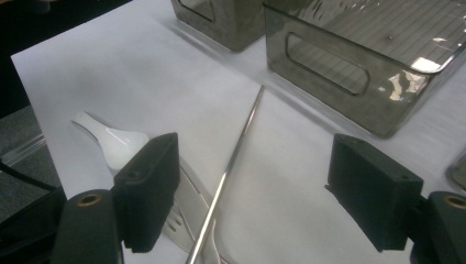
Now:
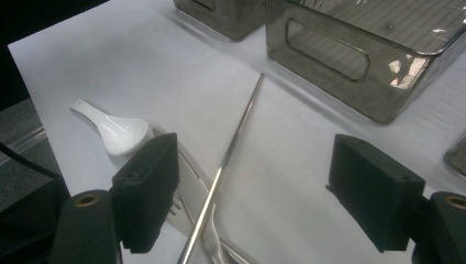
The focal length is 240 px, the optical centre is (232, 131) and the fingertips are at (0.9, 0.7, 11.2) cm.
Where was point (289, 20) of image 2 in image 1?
[289, 34]
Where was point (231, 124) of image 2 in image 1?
[232, 137]
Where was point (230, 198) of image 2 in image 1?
[231, 213]
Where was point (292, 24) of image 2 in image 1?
[292, 38]
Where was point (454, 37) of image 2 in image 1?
[455, 53]
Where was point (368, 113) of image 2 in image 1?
[369, 127]
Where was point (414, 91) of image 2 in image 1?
[415, 106]
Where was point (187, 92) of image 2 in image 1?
[187, 104]
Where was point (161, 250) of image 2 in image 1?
out of view
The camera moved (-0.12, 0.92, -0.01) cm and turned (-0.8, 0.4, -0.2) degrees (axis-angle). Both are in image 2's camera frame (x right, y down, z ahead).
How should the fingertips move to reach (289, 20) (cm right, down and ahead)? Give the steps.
Match in image 1: (289, 34)
Lens distortion: small
With the camera's turn undone = (289, 34) rotated by (0.8, -0.4, 0.2) degrees = (288, 30)
Parallax in y = 30 − 20 = 10 px
Pixels from centre = 30 − 131 = -101 px
Depth = (focal length × move down − pixels from centre × move ahead) ÷ parallax = (240 × 0.92 − (-101) × (-0.01)) ÷ 10 = (220.8 − 1.01) ÷ 10 = 219.79 ÷ 10 = 22.0 cm
Right of the camera = (x − centre x) × depth ÷ focal length = (289 − 232) × 22.0 ÷ 240 = 5.2 cm
Down from the camera = (y − centre y) × depth ÷ focal length = (20 − 131) × 22.0 ÷ 240 = -10.2 cm
Offset = (right, down, depth) − fingertips = (5.2, -10.2, 22.0) − (0.9, 0.7, 11.2) = (4.3, -10.9, 10.8) cm
Between the fingers? no
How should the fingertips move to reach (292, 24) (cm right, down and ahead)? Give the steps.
Match in image 1: (292, 38)
Lens distortion: small
With the camera's turn undone = (292, 38) rotated by (0.8, -0.4, 0.2) degrees = (291, 34)
Parallax in y = 34 − 24 = 10 px
Pixels from centre = 34 − 131 = -97 px
Depth = (focal length × move down − pixels from centre × move ahead) ÷ parallax = (240 × 0.92 − (-97) × (-0.01)) ÷ 10 = (220.8 − 0.97) ÷ 10 = 219.83 ÷ 10 = 22.0 cm
Right of the camera = (x − centre x) × depth ÷ focal length = (292 − 232) × 22.0 ÷ 240 = 5.5 cm
Down from the camera = (y − centre y) × depth ÷ focal length = (24 − 131) × 22.0 ÷ 240 = -9.8 cm
Offset = (right, down, depth) − fingertips = (5.5, -9.8, 22.0) − (0.9, 0.7, 11.2) = (4.6, -10.5, 10.8) cm
Between the fingers? no
